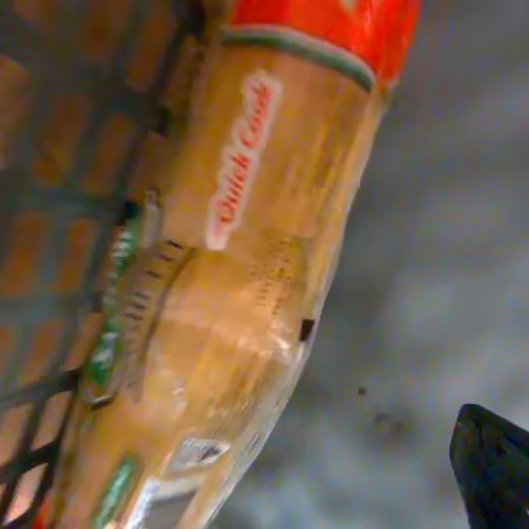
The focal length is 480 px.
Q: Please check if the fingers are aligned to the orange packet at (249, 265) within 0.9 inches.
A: yes
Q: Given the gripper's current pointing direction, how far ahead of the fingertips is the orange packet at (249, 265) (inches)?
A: 2.6 inches
